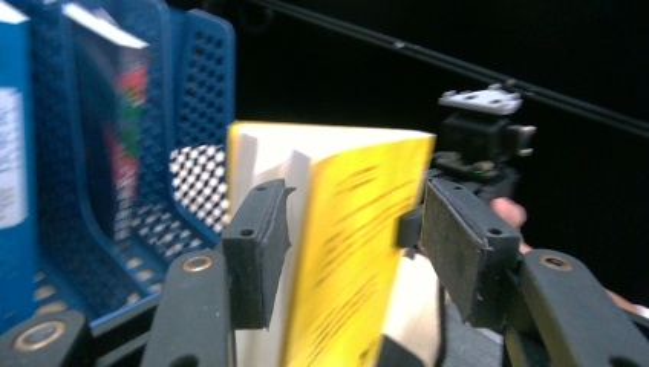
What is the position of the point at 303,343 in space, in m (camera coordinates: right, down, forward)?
(-0.010, 0.072, 0.150)

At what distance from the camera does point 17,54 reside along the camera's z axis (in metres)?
0.171

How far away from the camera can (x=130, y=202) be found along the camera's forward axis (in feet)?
0.895

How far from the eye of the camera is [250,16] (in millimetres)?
1397

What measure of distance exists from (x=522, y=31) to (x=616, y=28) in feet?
0.773

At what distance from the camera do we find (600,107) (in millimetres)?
1014

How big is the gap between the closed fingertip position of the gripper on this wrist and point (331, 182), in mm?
22

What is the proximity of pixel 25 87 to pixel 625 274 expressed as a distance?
1.492 meters

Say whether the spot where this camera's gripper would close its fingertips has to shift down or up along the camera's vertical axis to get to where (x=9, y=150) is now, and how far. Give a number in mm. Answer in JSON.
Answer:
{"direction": "up", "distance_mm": 26}

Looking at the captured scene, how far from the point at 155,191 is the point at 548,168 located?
3.908 feet

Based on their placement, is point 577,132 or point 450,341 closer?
point 450,341

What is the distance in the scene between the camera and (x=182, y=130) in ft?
1.464

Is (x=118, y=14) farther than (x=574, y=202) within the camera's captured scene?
No

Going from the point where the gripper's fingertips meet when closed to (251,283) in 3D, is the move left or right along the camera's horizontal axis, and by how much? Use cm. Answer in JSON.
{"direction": "left", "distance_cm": 2.6}

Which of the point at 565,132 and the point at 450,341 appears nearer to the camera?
the point at 450,341

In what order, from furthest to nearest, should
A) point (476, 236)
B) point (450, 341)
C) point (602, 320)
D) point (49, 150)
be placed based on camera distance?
point (450, 341) → point (49, 150) → point (476, 236) → point (602, 320)

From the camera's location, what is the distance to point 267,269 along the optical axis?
0.077 meters

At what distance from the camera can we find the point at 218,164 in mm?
428

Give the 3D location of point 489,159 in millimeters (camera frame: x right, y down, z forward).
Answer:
(131, -19, 263)

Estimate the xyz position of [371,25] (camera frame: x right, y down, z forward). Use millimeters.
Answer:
(171, -587, 1224)

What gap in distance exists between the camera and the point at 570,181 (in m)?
1.082

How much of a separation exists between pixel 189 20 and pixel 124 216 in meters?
0.256

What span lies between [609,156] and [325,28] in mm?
1056

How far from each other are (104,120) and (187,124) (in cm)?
20.2

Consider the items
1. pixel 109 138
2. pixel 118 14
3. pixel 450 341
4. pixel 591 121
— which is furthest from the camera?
pixel 591 121

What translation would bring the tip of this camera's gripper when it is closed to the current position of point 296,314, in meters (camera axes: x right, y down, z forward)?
(-0.021, 0.047, 0.024)

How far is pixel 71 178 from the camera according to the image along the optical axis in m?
0.282
